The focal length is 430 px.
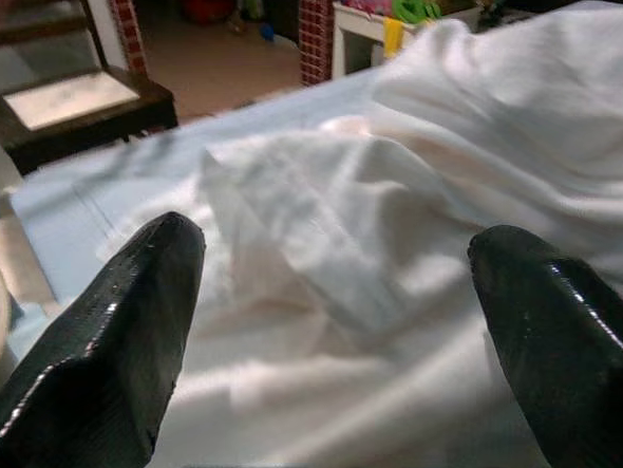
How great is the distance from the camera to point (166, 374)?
76 millimetres

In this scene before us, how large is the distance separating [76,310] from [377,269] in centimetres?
7.5

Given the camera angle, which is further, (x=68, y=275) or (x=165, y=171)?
(x=165, y=171)

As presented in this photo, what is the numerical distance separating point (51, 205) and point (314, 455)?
189 mm

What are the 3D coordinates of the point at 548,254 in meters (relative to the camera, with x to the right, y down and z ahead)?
(0.044, 0.004, 0.079)

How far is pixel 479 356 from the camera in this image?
4.57 inches

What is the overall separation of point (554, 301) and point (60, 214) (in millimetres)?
222

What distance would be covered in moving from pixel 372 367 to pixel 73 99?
3.554 ft

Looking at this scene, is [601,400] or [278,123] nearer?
[601,400]

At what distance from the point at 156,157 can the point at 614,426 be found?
248 millimetres

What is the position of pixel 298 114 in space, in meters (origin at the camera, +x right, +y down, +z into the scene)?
(-0.009, -0.085, 0.302)

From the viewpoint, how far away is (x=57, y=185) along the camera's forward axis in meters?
0.233

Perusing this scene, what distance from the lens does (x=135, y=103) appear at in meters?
0.958

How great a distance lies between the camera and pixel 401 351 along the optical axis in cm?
12.0

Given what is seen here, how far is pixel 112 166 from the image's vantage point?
0.248 m

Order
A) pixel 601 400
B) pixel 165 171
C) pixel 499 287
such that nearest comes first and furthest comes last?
pixel 601 400 < pixel 499 287 < pixel 165 171

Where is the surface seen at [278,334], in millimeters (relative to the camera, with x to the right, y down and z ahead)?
(-10, 30, 125)

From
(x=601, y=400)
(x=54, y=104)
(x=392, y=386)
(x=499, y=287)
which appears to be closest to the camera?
(x=601, y=400)

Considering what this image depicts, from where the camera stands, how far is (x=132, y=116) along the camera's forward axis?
95.2cm

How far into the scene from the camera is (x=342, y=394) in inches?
4.72

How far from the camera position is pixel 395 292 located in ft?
0.381

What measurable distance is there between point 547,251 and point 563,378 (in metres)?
0.023

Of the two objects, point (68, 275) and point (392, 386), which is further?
point (68, 275)
